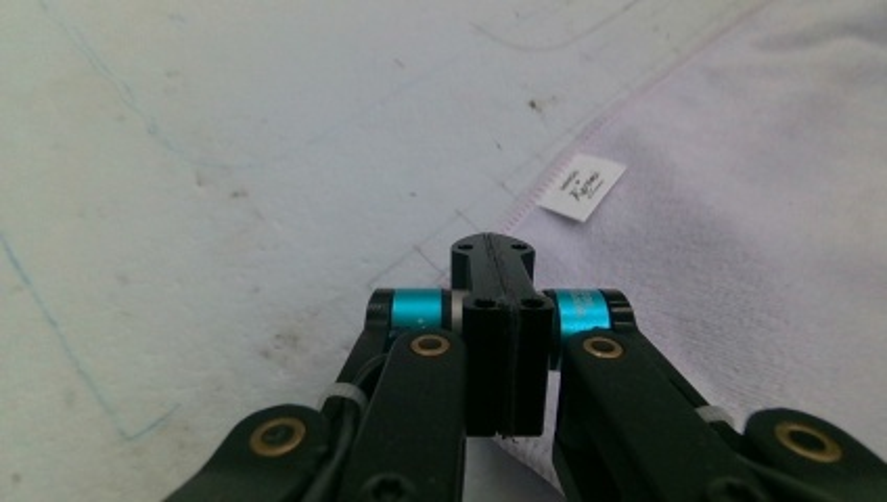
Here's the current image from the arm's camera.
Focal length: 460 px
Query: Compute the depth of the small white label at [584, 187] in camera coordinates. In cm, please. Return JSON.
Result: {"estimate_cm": 16.2}
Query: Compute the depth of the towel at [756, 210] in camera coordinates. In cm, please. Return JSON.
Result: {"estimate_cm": 16.4}
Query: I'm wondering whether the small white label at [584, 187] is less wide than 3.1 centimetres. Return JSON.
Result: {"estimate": true}
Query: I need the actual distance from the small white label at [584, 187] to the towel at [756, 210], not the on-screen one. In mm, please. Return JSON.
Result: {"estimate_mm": 64}
